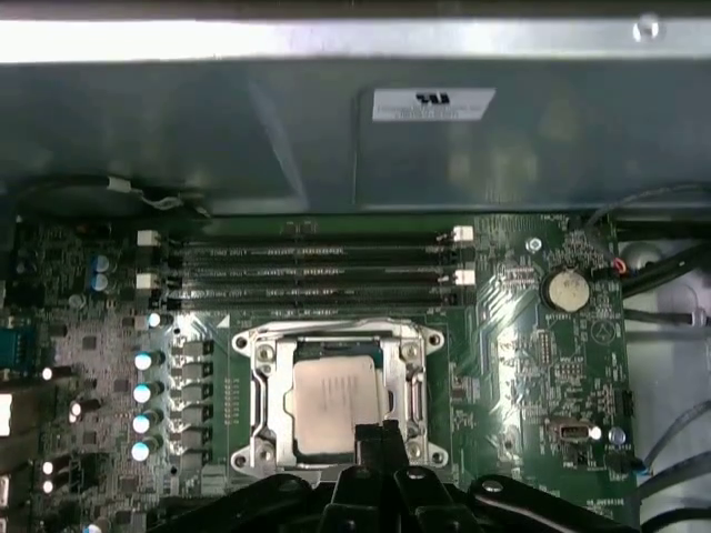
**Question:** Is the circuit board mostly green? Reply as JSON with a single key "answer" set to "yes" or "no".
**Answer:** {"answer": "yes"}

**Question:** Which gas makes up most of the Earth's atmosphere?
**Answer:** Nitrogen

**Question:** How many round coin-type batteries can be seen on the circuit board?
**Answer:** There is one coin-type battery on the board.

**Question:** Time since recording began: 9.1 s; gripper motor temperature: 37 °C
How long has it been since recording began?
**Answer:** It has been 9.1 s since recording began.

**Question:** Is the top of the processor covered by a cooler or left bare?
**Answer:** Left bare

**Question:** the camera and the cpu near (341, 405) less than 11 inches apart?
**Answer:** yes

